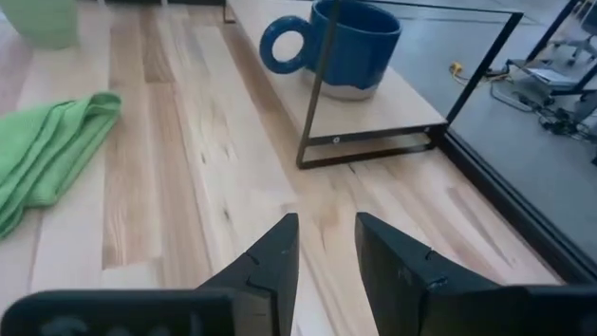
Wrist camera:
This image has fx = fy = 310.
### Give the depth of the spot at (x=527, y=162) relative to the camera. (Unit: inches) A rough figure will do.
79

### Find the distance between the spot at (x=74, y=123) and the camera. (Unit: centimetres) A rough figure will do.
29

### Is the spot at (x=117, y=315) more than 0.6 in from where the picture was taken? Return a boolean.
true

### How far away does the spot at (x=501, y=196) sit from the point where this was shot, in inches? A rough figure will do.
14

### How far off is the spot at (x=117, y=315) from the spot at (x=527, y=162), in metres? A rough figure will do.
2.49

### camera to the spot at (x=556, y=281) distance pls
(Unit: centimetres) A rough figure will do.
30

